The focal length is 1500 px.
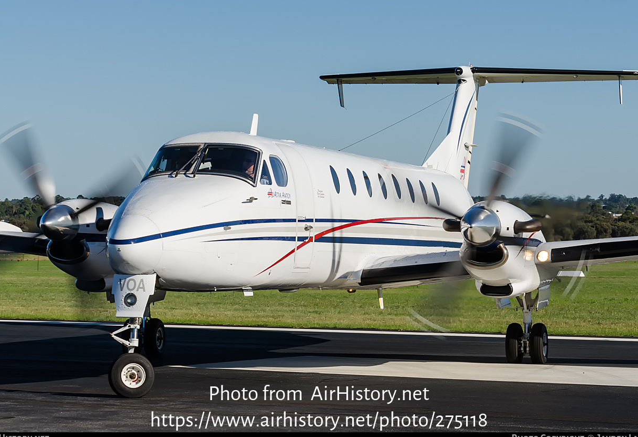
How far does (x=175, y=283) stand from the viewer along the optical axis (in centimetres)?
1955

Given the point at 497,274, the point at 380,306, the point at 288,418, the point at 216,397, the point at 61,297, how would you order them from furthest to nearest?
the point at 61,297 > the point at 380,306 > the point at 497,274 > the point at 216,397 > the point at 288,418

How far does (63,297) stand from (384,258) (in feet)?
168

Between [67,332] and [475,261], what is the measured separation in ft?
66.2

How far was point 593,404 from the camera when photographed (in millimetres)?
19086

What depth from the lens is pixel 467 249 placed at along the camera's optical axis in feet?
77.0

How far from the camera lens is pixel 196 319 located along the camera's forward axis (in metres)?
53.2

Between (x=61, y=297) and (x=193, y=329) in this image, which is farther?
(x=61, y=297)

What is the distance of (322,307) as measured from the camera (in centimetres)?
6570

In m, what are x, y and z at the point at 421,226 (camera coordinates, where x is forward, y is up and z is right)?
(30.59, -0.16, 2.08)

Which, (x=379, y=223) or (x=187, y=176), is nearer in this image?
(x=187, y=176)

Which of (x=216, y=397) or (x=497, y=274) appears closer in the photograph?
(x=216, y=397)

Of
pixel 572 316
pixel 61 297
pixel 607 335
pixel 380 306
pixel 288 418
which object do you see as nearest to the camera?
pixel 288 418

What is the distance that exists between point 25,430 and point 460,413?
17.1ft

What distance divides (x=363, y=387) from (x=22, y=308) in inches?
1698

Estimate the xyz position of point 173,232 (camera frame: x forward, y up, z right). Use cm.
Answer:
(1877, -17, -182)

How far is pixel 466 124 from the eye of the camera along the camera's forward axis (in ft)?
128

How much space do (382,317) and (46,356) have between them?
27.6 meters

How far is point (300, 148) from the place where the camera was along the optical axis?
2542cm

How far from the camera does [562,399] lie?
19.9 m

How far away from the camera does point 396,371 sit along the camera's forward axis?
84.2 ft

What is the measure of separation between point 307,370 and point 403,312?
116ft

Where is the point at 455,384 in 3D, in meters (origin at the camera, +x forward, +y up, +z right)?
(22.74, -2.51, 2.08)
